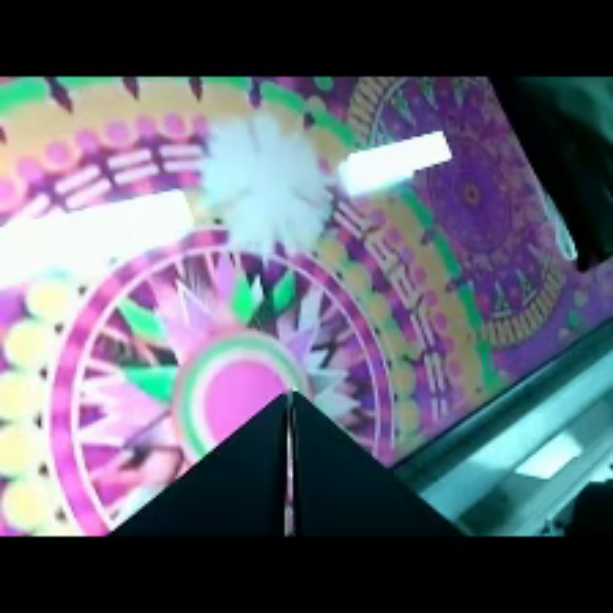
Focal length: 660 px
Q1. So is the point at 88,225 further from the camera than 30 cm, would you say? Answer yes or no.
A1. yes

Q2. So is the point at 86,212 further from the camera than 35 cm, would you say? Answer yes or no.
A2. yes

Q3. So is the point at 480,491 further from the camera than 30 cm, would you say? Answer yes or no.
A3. yes

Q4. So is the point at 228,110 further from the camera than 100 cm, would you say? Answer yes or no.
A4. no

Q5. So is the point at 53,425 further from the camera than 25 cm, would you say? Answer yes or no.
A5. yes

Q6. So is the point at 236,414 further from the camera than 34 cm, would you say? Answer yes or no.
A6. yes

